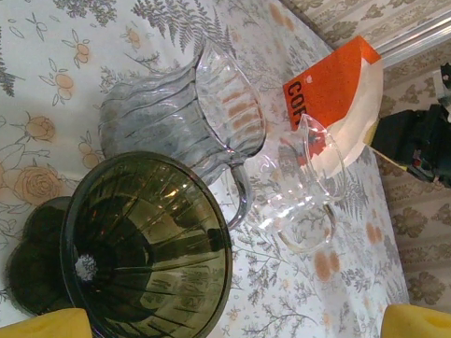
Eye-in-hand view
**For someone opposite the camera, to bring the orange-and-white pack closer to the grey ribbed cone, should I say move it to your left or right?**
right

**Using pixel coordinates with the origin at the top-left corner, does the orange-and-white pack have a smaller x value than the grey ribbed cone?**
no

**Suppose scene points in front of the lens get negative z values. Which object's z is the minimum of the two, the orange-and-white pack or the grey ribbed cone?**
the orange-and-white pack

